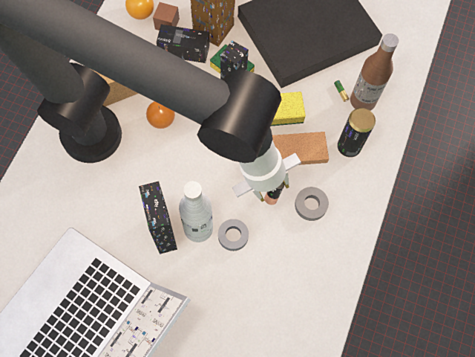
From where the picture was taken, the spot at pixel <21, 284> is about 113.5 cm away.
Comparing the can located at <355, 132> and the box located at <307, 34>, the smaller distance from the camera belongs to the can.
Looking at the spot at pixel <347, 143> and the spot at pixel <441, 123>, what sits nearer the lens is the spot at pixel <347, 143>.
